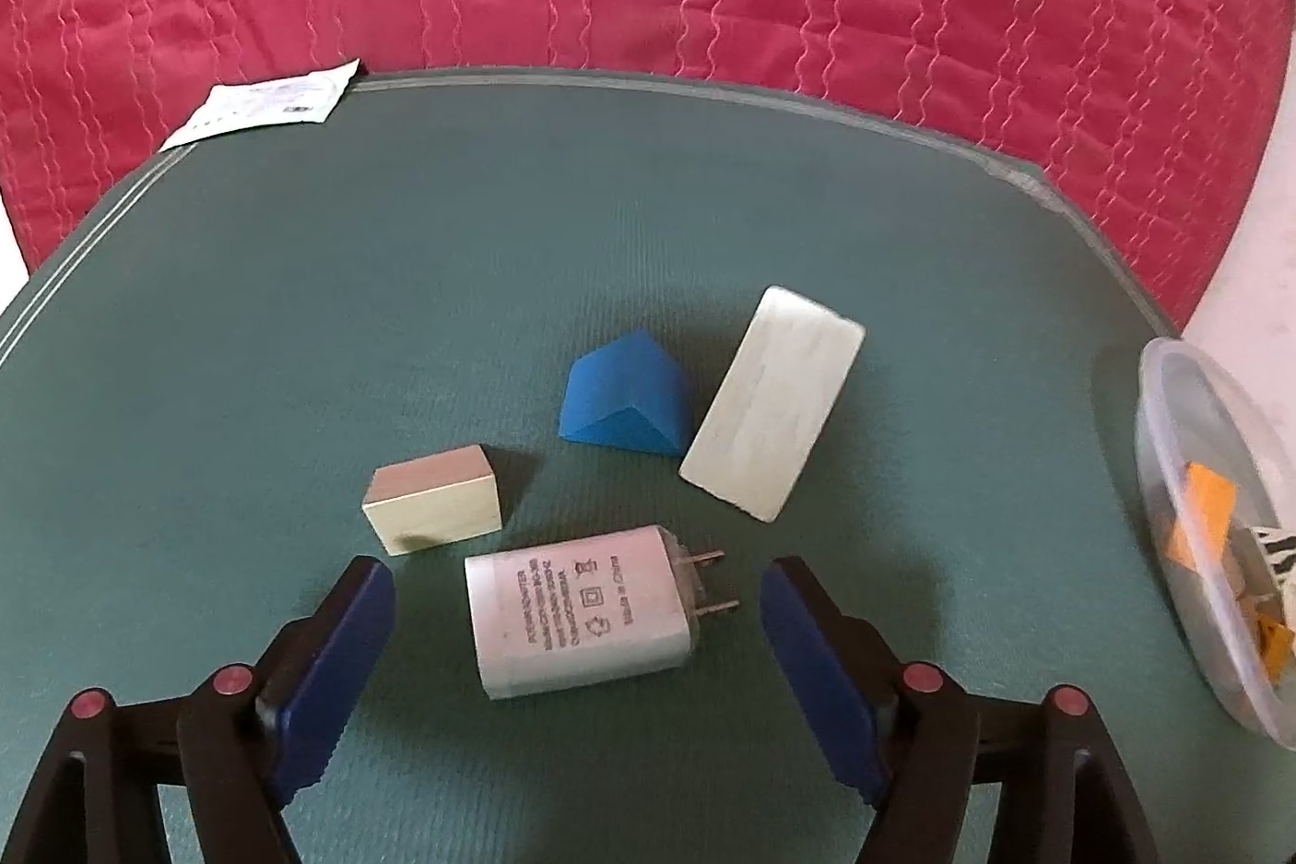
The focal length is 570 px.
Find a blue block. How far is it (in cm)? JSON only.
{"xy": [626, 398], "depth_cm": 15.1}
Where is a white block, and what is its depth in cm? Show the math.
Location: (790, 365)
Endpoints: (725, 500), (820, 305)
Span in the image = sqrt((820 - 725)^2 + (500 - 305)^2) = 217 px
Physical span ≈ 5.8 cm
Depth = focal length * physical span / span in the image = 570 * 5.8 / 217 = 15.2 cm
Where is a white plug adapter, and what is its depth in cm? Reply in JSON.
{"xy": [606, 607], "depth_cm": 10.9}
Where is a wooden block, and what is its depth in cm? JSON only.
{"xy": [441, 499], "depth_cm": 12.8}
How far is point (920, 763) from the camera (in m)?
0.052
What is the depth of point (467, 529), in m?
0.138
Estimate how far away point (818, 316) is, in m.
0.141
